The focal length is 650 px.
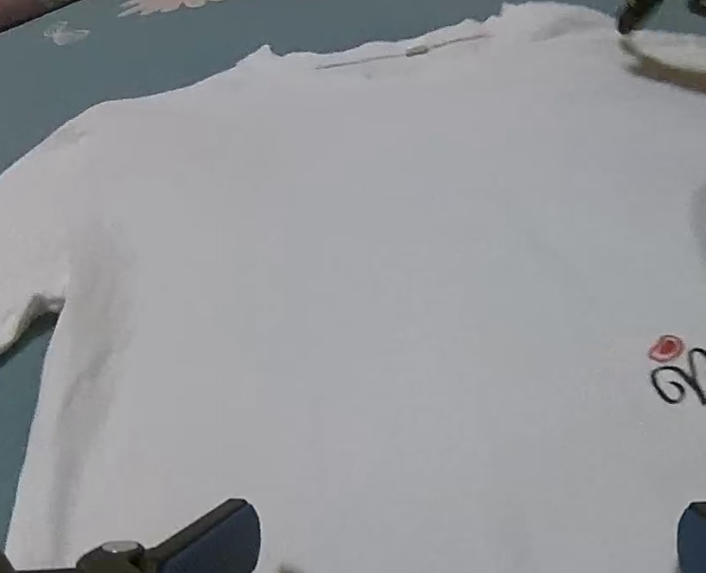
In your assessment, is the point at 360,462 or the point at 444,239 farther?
the point at 444,239

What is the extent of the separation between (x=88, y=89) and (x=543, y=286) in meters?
0.385

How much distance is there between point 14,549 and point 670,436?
214 millimetres

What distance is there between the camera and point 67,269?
0.277 m

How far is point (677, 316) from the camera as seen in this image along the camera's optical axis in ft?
0.723

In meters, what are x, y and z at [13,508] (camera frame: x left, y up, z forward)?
(0.118, -0.069, 0.188)

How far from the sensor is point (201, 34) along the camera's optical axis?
50.6 centimetres

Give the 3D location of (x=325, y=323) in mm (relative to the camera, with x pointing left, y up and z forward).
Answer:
(10, -13, 236)

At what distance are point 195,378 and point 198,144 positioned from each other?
6.69 inches

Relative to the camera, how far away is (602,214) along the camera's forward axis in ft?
0.885

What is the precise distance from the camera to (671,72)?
37.6 cm

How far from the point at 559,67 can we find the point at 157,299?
11.23 inches

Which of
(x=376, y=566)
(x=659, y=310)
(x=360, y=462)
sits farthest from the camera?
(x=659, y=310)

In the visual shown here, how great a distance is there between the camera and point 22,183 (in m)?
0.346

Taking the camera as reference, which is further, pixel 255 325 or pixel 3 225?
pixel 3 225

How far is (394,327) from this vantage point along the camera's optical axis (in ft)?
0.756

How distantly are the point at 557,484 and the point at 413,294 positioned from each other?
0.094m

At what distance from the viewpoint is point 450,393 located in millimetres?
205

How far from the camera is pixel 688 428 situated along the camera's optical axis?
18.3cm

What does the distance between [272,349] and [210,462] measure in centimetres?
4.9

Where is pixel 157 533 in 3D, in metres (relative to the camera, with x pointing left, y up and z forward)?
(0.061, -0.071, 0.178)

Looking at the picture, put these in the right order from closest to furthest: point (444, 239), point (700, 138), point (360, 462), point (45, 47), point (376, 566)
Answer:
point (376, 566) → point (360, 462) → point (444, 239) → point (700, 138) → point (45, 47)

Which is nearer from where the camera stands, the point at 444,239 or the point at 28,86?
the point at 444,239
